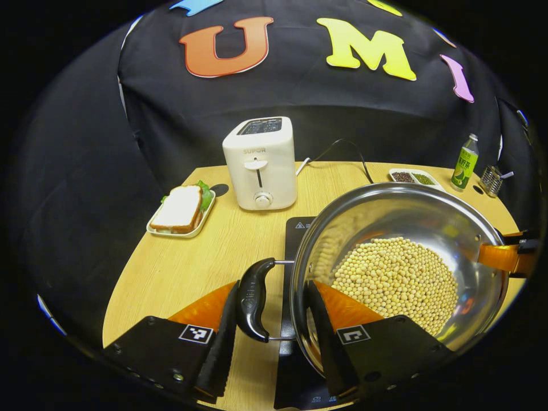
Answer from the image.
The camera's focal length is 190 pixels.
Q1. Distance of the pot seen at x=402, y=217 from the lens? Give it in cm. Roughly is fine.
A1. That's 20 cm.

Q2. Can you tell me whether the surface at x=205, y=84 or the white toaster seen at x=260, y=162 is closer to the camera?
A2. I'd say the white toaster seen at x=260, y=162.

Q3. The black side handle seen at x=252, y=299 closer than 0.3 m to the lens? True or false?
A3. True.

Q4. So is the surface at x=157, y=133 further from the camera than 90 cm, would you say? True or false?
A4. False.

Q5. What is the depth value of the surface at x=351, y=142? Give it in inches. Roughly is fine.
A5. Somewhere near 22 in.

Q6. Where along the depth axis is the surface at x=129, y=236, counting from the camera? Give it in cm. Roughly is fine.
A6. I'd estimate 52 cm.

